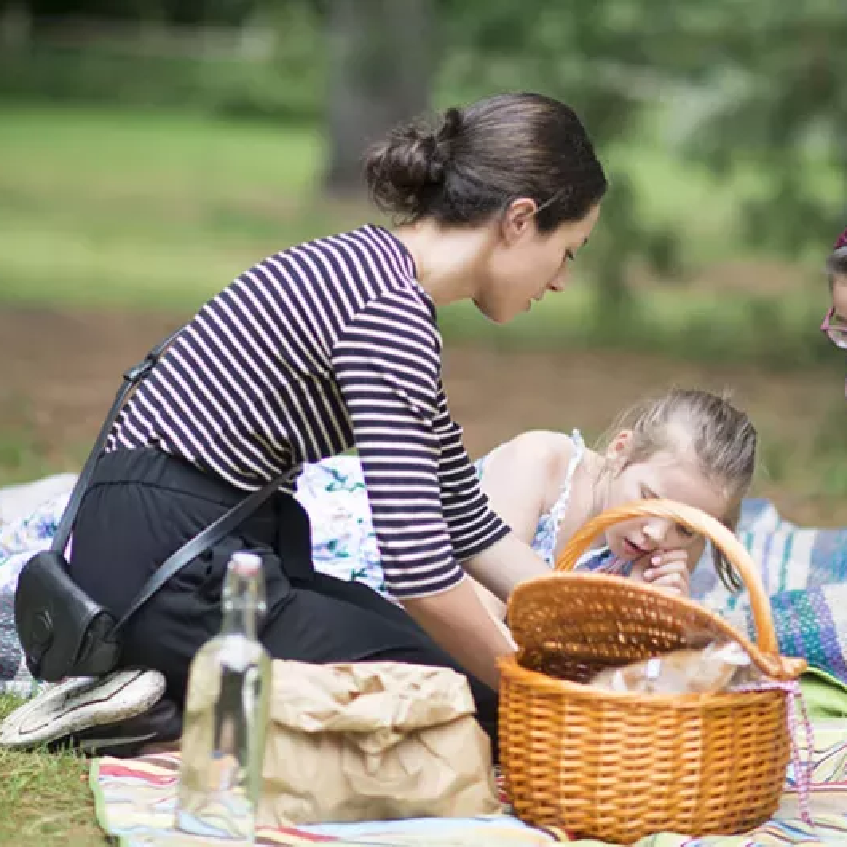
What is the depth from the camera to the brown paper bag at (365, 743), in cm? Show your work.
Edge pixels: (265, 749), (492, 749)
True size across the view ≈ 36.3 cm
Size in the image = 492 - 265 = 227 px
Focal length ≈ 1870 px
Distance from the camera = focal length * true size / size in the image = 1870 * 36.3 / 227 = 299.0 cm
